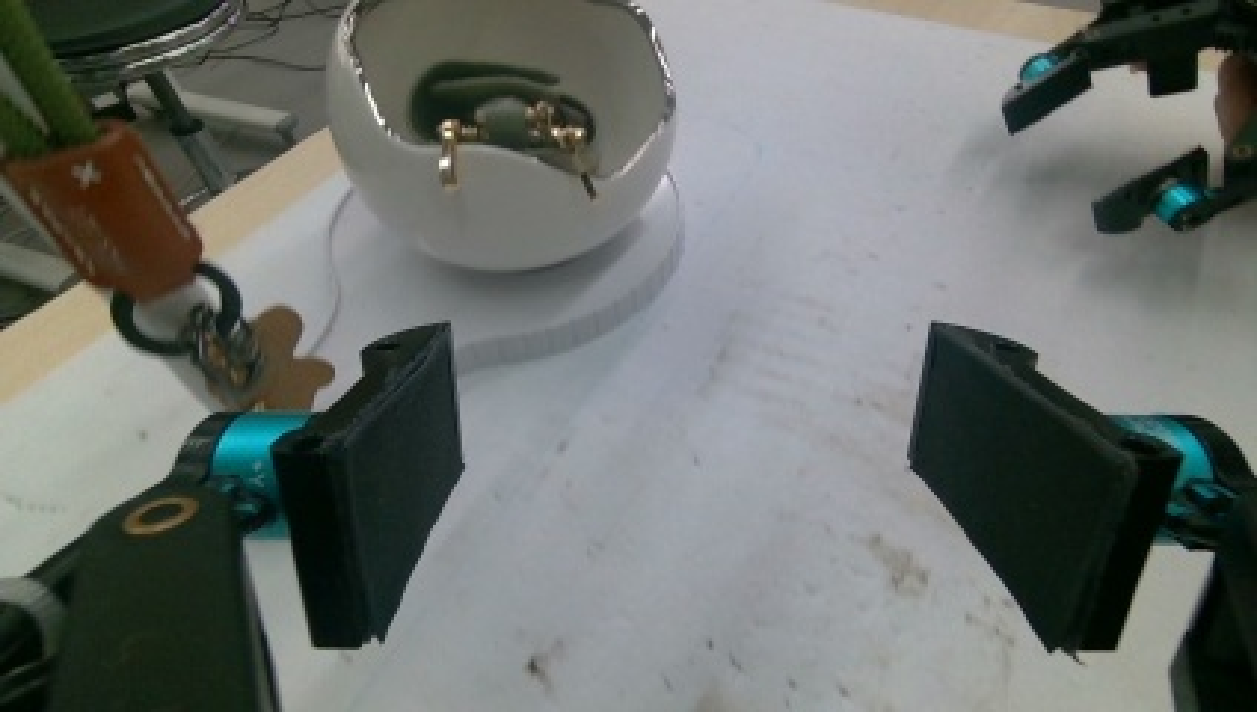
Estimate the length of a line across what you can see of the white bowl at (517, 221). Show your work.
Physical size: about 12.3 cm
Opposite edges: (333, 134), (674, 134)
Size in pixels = 674 - 333 = 341 px
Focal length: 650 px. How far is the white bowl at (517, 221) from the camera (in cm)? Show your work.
Distance from the camera = focal length * physical size / size in pixels = 650 * 12.3 / 341 = 23.4 cm
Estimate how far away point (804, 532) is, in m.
0.211
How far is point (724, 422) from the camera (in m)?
0.240
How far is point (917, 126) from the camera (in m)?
0.370
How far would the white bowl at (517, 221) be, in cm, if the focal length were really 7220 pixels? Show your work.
Distance from the camera = focal length * physical size / size in pixels = 7220 * 12.3 / 341 = 260.4 cm
